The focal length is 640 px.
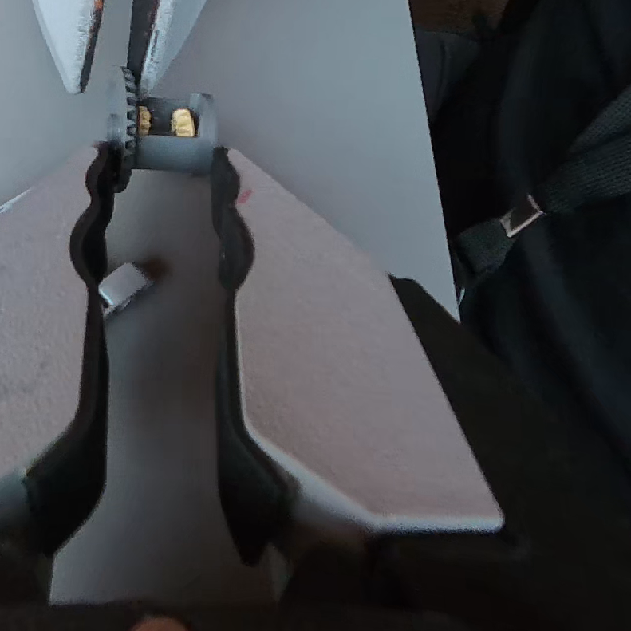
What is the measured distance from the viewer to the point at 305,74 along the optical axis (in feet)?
0.68

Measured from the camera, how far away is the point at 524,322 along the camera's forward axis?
0.868 ft

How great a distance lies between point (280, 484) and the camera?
0.07m

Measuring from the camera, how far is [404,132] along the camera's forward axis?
0.699 feet

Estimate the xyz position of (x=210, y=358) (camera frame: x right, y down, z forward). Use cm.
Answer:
(-2.8, 1.0, 16.9)

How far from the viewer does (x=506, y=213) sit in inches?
9.73

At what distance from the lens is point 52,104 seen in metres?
0.17

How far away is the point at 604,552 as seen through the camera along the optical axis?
73mm

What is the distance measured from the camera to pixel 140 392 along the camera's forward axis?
0.522 ft

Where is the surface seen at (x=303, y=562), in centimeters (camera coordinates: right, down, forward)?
(-0.2, 2.2, 6.5)

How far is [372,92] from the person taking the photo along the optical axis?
21.4cm

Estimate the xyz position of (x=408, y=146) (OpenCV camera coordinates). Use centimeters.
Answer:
(2.8, -5.5, 21.2)
